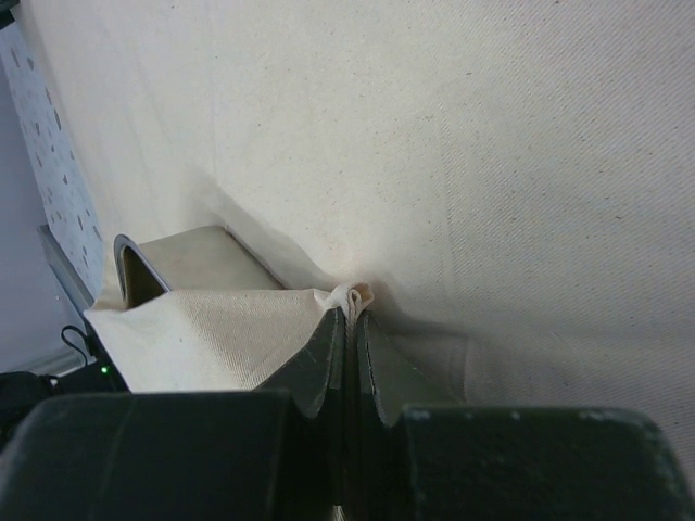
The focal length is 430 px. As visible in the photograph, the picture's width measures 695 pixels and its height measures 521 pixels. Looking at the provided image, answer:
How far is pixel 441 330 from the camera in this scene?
0.13 m

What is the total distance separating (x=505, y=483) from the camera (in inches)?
1.16

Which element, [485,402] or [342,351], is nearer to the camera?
[485,402]

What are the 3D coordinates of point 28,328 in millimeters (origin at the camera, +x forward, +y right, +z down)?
(775, -602, 112)

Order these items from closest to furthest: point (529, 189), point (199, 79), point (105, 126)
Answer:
point (529, 189), point (199, 79), point (105, 126)

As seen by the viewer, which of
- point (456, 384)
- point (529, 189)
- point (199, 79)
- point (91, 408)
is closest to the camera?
point (91, 408)

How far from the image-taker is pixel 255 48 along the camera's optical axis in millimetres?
154

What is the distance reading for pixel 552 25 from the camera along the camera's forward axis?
86mm

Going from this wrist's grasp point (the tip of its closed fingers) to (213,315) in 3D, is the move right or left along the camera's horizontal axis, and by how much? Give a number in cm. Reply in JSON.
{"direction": "left", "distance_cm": 5.3}

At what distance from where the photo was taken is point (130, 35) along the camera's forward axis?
22.6 cm

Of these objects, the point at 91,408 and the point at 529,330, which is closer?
the point at 91,408

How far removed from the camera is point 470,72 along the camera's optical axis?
0.10 metres

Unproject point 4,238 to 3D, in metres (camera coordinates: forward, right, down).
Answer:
(0.648, -0.539, -0.045)

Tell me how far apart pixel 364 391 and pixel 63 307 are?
89.8cm

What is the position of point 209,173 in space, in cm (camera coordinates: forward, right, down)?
(21.2, -7.3, -4.7)

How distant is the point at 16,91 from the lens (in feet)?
1.57

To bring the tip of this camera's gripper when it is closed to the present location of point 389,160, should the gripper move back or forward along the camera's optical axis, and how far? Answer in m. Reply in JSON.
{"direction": "back", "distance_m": 0.022}

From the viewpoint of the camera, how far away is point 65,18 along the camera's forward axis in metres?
0.29

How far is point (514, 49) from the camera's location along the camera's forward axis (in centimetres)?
9.2

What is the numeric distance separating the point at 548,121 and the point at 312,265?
0.11 meters

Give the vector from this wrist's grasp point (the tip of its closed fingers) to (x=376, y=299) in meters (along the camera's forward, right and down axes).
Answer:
(0.003, 0.009, -0.007)

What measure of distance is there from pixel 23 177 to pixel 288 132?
646 millimetres

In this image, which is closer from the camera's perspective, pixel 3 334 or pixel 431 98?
pixel 431 98

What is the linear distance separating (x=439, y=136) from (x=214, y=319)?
0.10m

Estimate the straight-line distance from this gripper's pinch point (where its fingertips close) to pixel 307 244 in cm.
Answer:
3.9

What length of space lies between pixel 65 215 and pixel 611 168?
1.941 feet

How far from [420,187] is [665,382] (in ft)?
0.25
